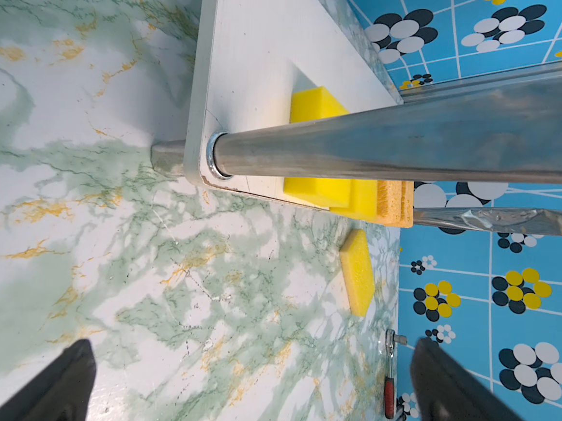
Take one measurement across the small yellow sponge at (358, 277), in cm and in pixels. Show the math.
True size ≈ 13.5 cm
Opposite edges: (350, 232), (365, 314)
Size in pixels = √((365 - 350)² + (314 - 232)²) = 83 px
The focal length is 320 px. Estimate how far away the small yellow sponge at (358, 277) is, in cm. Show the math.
Distance from the camera = focal length · true size / size in pixels = 320 · 13.5 / 83 = 52.0 cm
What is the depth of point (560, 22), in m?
0.619
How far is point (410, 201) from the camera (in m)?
0.472
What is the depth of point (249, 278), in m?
0.334
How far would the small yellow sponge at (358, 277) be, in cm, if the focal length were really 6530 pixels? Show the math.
Distance from the camera = focal length · true size / size in pixels = 6530 · 13.5 / 83 = 1062.1 cm
